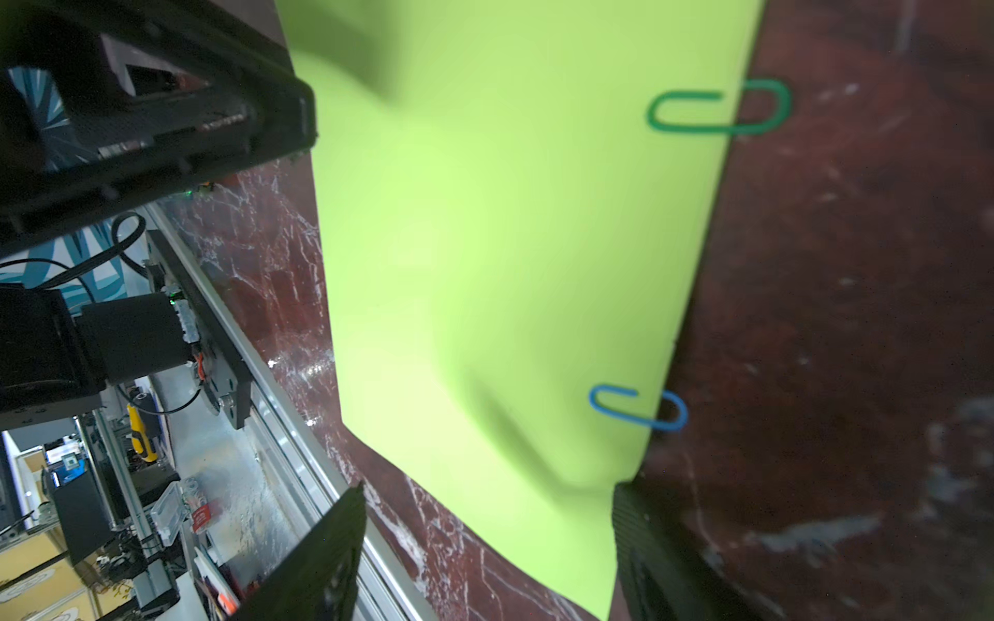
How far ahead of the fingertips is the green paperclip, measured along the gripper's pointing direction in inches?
About 0.3 in
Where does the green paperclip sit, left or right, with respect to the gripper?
Right
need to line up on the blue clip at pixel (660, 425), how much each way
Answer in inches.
1.6 in right, 1.0 in up
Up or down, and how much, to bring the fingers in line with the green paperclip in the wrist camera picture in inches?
3.7 in up
